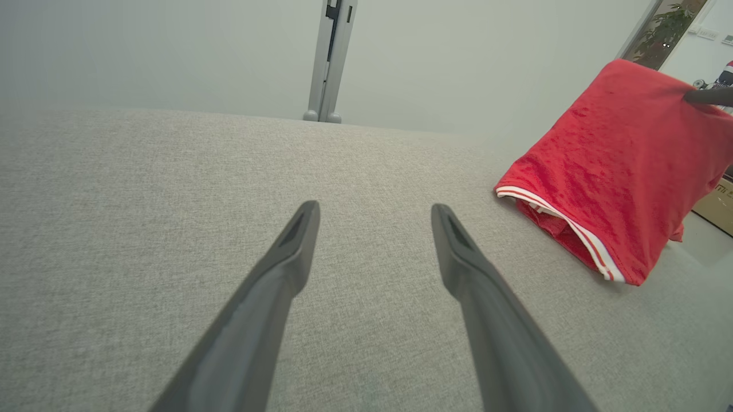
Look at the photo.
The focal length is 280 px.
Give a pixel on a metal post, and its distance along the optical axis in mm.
column 330, row 56, 714 millimeters
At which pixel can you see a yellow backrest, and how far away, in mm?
I can't answer that: there isn't a yellow backrest in the photo.
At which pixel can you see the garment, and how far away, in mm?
column 618, row 171, 305 millimeters
